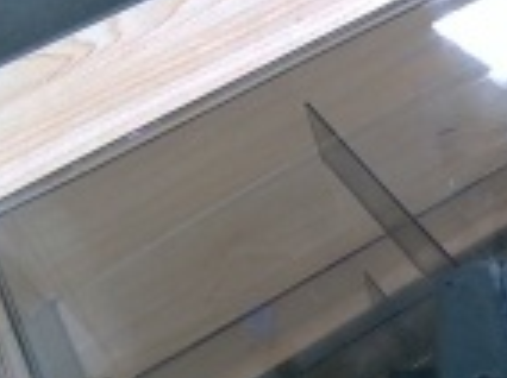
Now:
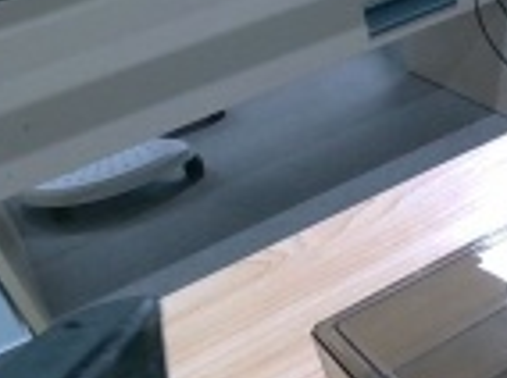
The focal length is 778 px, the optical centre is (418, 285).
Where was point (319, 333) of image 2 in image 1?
out of view
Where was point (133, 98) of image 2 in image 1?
out of view
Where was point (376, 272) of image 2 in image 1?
[208, 80]
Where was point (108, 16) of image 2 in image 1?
out of view
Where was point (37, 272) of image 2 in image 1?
out of view
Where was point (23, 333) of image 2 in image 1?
out of view
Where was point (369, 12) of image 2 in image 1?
out of view
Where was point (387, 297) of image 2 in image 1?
[77, 178]
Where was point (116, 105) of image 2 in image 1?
out of view
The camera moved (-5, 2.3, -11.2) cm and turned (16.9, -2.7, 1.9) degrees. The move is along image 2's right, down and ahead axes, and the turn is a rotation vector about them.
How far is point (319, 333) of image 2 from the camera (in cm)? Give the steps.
In image 1: out of view, so can't triangulate
Depth: about 25.9 cm
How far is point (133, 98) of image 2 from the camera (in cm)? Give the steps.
In image 1: out of view, so can't triangulate
Depth: about 132.0 cm
